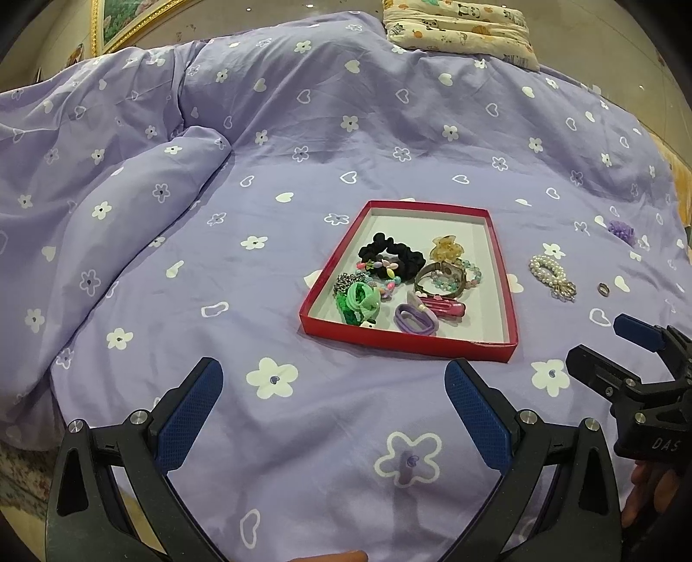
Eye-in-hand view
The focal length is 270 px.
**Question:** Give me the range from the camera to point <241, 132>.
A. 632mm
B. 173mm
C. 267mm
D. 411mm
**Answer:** A

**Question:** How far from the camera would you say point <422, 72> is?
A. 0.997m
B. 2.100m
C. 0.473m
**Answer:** C

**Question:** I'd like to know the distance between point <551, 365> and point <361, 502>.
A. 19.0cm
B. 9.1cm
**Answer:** A

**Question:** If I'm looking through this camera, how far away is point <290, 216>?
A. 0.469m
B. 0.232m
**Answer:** A

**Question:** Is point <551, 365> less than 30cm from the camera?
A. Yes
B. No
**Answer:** A

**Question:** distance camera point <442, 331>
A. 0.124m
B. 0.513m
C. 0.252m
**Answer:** C

